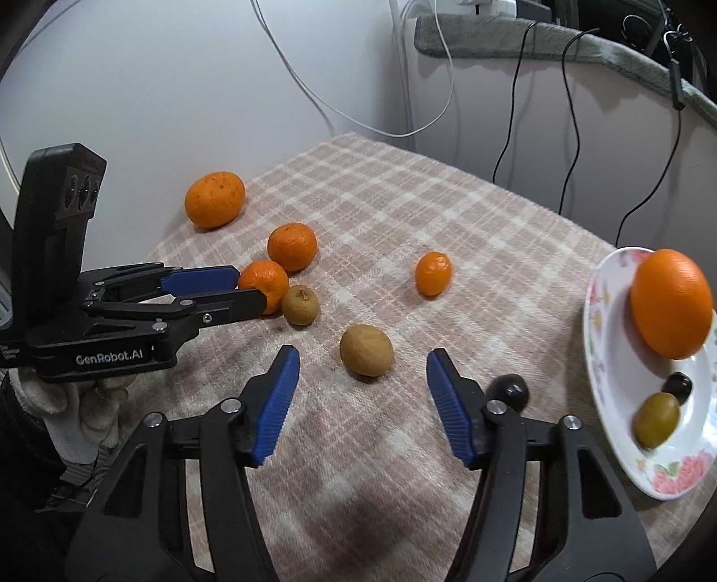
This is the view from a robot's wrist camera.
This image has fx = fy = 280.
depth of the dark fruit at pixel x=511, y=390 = 0.110m
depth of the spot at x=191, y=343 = 0.179m
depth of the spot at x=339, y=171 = 0.308m
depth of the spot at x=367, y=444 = 0.123m
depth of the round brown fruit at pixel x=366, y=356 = 0.136m
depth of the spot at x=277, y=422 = 0.082m
